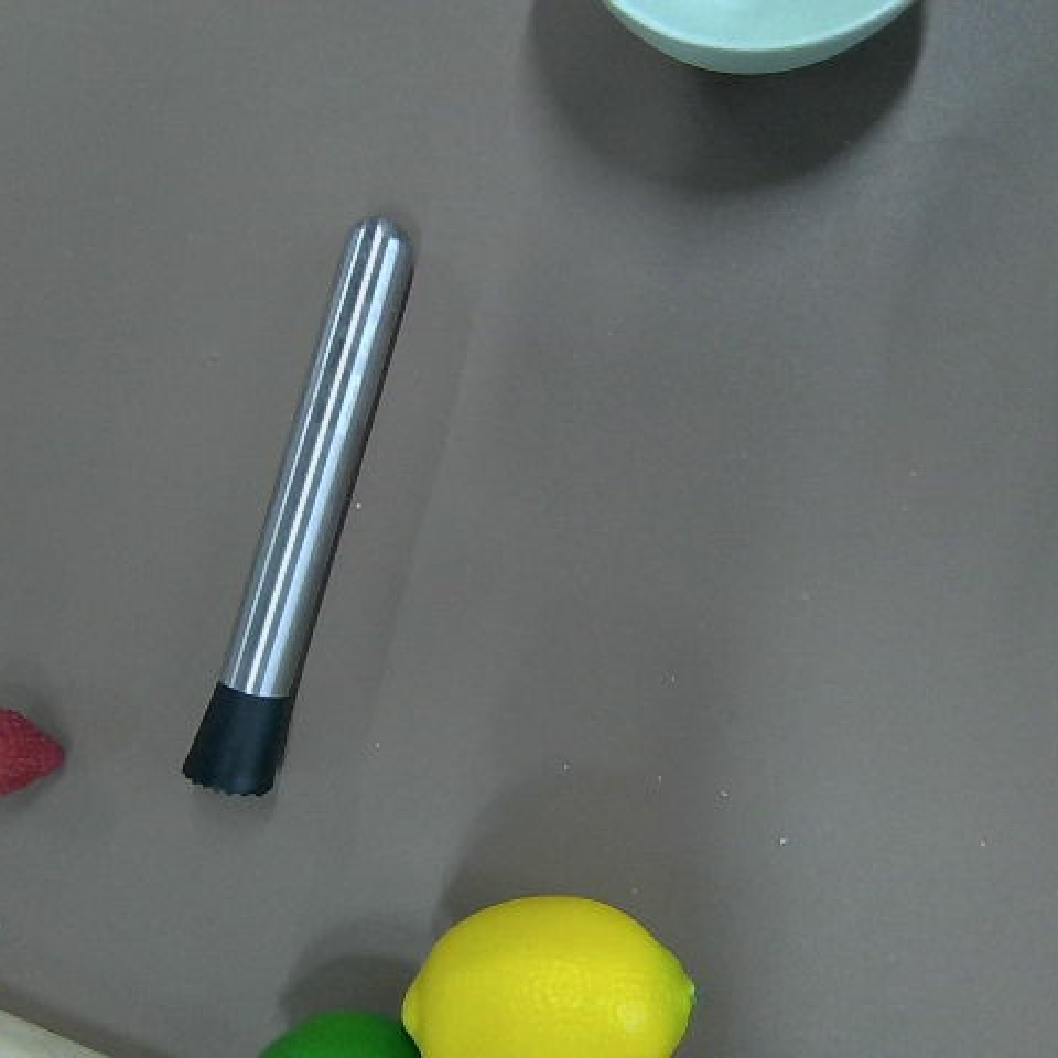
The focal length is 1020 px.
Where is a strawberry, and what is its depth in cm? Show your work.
Location: (1, 750)
Opposite edges: (6, 708), (6, 792)
Span in the image = 792 - 708 = 84 px
True span: about 3.0 cm
Distance from the camera = focal length * true span / span in the image = 1020 * 3.0 / 84 = 36.4 cm
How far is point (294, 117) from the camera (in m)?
0.382
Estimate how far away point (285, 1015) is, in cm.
37.4
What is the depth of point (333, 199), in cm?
37.8
